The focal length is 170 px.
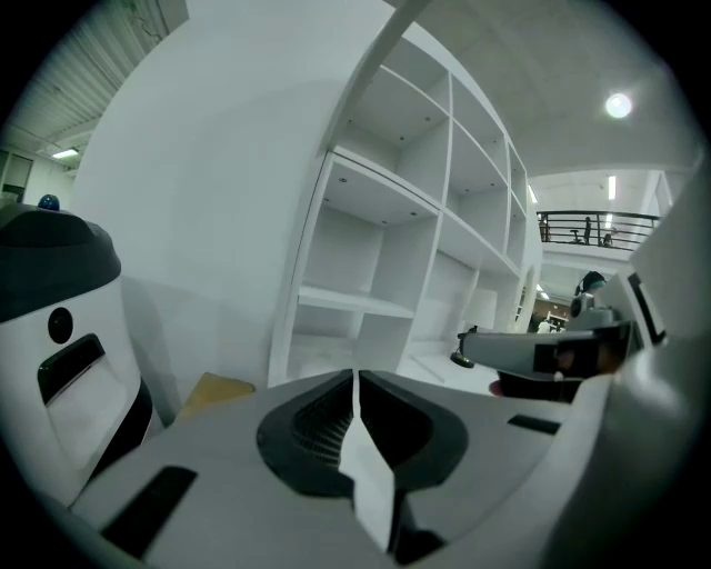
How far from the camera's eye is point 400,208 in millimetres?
370

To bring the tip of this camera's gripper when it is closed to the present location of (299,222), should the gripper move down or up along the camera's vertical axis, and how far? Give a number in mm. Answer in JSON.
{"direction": "up", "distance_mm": 151}

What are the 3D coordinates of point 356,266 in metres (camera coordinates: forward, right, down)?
(0.562, -0.002, -0.069)

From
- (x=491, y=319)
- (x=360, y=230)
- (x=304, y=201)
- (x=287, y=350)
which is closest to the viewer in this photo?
(x=304, y=201)

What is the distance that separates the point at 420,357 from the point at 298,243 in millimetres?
735

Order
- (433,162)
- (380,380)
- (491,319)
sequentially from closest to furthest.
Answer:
(380,380) < (433,162) < (491,319)

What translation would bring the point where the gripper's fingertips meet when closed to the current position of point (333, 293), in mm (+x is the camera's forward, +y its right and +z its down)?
(255, -58, -37)

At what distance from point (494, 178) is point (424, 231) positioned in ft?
1.656

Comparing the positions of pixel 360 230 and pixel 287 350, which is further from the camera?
pixel 360 230

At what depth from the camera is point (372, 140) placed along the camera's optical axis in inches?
19.43

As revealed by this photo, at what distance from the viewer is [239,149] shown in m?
0.374

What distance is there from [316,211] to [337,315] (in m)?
0.401

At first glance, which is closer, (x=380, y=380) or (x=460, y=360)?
(x=380, y=380)

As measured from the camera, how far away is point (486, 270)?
777 millimetres

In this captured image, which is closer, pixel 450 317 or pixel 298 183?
pixel 298 183

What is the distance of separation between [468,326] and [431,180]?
856 mm

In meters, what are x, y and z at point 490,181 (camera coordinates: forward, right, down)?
(0.520, 0.555, -0.436)

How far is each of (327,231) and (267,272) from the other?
0.225 m

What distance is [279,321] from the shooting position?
0.829 feet

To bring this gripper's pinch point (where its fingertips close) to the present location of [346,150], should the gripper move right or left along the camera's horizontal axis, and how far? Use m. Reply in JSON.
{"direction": "left", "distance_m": 0.026}

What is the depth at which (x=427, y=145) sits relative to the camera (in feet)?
1.335

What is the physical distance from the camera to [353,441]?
0.268 meters

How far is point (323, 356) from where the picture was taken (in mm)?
540

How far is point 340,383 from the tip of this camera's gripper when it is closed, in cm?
2.4

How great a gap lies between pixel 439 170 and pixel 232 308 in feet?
2.331

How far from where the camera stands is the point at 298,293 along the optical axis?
25.8 cm

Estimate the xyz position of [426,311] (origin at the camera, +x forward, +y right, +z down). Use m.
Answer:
(0.753, 0.326, 0.119)
